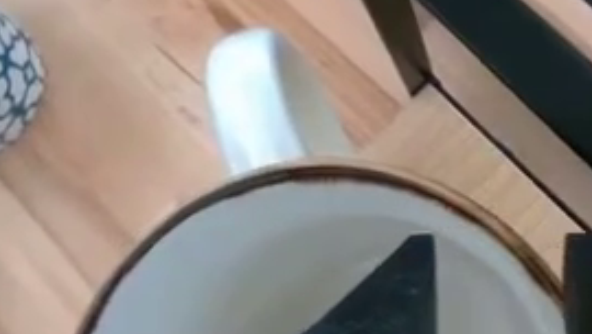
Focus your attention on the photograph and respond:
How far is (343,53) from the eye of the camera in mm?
300

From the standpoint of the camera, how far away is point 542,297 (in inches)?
4.16

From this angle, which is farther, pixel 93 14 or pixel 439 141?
pixel 93 14

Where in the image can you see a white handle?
(259,99)

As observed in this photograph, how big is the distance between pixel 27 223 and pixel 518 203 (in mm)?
207

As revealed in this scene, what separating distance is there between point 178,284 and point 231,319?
1.1cm

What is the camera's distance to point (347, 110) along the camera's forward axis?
0.296 m

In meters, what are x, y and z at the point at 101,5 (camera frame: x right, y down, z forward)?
(-0.083, -0.071, 0.332)

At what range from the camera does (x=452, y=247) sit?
11.0 centimetres

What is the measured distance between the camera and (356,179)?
106 mm

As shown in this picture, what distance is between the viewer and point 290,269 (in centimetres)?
12.0

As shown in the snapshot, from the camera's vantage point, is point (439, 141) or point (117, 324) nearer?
point (117, 324)

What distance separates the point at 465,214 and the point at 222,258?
1.55 inches

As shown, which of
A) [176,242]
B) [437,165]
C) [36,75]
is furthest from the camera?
[36,75]

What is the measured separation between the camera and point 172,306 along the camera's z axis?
120 mm

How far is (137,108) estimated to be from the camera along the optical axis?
321mm

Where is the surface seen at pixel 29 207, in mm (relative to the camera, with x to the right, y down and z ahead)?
(-109, 16, 327)

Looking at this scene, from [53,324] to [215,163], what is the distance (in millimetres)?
92
